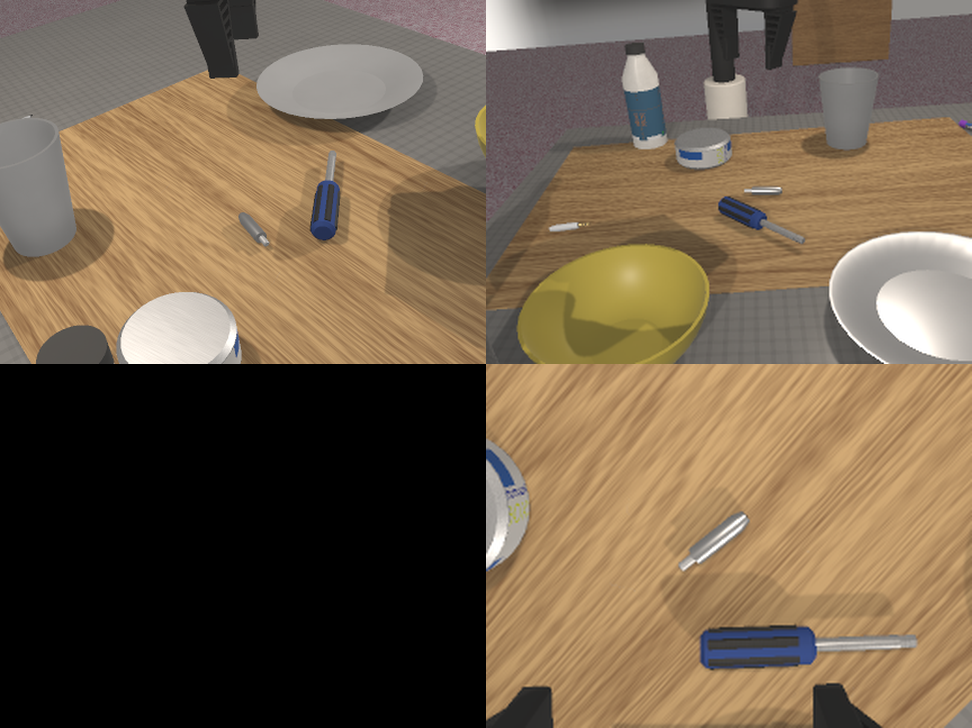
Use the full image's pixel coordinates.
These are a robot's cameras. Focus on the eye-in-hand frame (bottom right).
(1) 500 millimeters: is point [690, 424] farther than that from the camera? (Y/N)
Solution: N
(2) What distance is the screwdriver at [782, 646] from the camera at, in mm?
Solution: It's roughly 284 millimeters from the lens.
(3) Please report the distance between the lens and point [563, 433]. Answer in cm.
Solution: Around 27.6 centimeters.
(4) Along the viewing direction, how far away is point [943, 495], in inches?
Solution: Roughly 11.2 inches.
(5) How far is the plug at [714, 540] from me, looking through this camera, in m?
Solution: Estimated at 0.280 meters.
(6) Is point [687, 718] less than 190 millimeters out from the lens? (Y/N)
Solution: N
